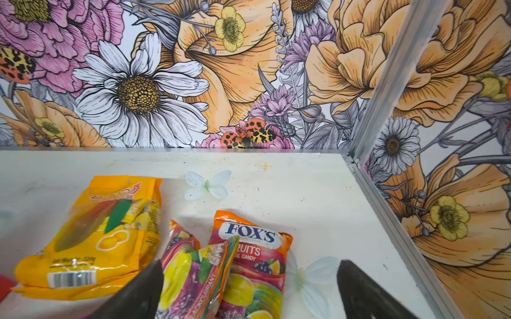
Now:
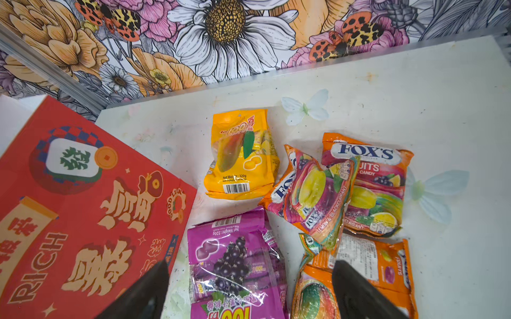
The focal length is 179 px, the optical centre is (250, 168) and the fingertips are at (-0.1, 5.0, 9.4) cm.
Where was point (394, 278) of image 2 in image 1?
out of view
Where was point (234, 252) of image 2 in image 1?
out of view
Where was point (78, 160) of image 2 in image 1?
out of view
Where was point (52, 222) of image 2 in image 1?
out of view
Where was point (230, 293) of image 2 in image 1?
out of view
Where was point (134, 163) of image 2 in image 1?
out of view
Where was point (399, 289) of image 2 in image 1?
out of view
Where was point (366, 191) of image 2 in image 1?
[244, 281]
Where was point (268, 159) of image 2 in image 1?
[140, 236]
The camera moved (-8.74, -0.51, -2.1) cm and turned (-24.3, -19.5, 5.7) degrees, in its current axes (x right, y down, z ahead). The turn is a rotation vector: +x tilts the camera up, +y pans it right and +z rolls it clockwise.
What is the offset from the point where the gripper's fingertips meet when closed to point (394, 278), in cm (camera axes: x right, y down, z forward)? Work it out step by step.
Match in image 1: out of view, so can't triangulate
Depth by eye ≈ 22.0 cm
Right of the camera ≈ 17.9 cm
Down from the camera ≈ 12.6 cm
From the fingertips = (right, down, depth) - fingertips = (17.9, 12.6, 22.0) - (-0.1, 5.0, 9.4) = (18.0, 7.6, 12.6) cm
Would the fingertips close on that exact spot? no
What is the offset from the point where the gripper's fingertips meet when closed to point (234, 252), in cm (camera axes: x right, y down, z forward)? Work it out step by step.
Match in image 1: out of view, so can't triangulate
Depth by eye ≈ 27.0 cm
Right of the camera ≈ -2.4 cm
Down from the camera ≈ 11.8 cm
From the fingertips = (right, down, depth) - fingertips = (-2.4, 11.8, 27.0) - (-0.1, 5.0, 9.4) = (-2.3, 6.8, 17.6) cm
Would the fingertips close on that exact spot? no
